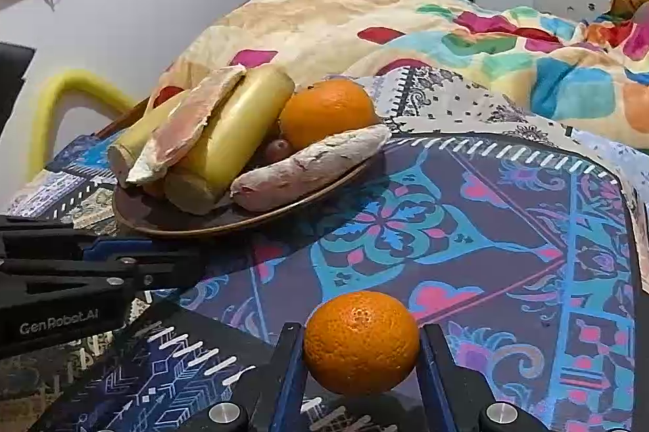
Quick check: is the small orange @ (360, 341) narrow enough for fingers that open to 8 cm? Return a boolean. Answer: true
With respect to the picture, does the small orange @ (360, 341) head down or up to reach the brown plate @ (144, 214)? Answer: up
Benchmarked against the brown plate @ (144, 214), is the small orange @ (360, 341) farther or closer from the viewer's standpoint? Answer: closer
